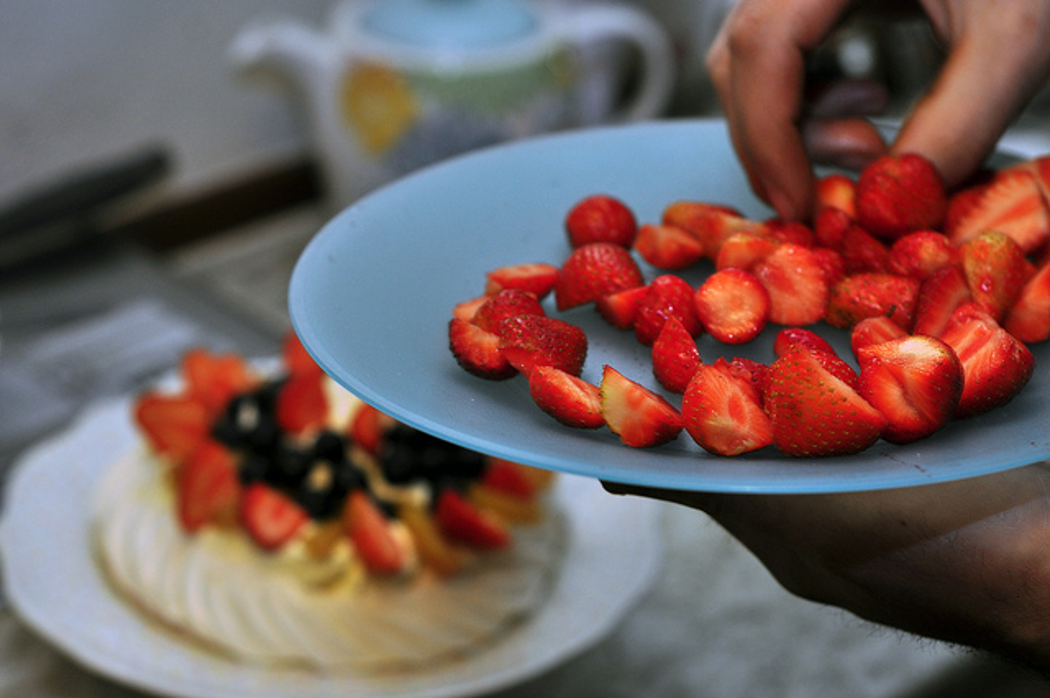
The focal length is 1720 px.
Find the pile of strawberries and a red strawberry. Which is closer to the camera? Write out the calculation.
Pile of strawberries: at (794, 278), depth ≈ 48.2 cm
Red strawberry: at (817, 409), depth ≈ 40.8 cm
Compare the depths: 40.8 < 48.2
Closer: red strawberry
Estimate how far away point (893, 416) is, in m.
0.41
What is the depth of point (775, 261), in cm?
48.5
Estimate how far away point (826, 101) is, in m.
0.54
